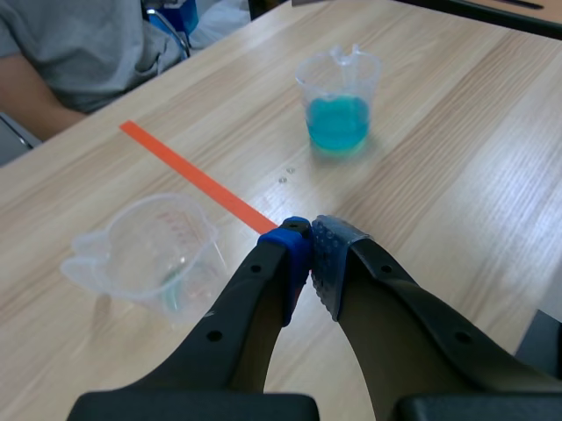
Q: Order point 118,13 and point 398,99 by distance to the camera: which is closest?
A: In the comparison between point 118,13 and point 398,99, the closer to the camera is point 398,99.
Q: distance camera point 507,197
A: The camera sees point 507,197 at a depth of 362 mm.
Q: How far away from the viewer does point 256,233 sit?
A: The depth of point 256,233 is 366 mm.
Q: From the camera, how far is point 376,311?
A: In camera coordinates, point 376,311 has a depth of 73 mm.
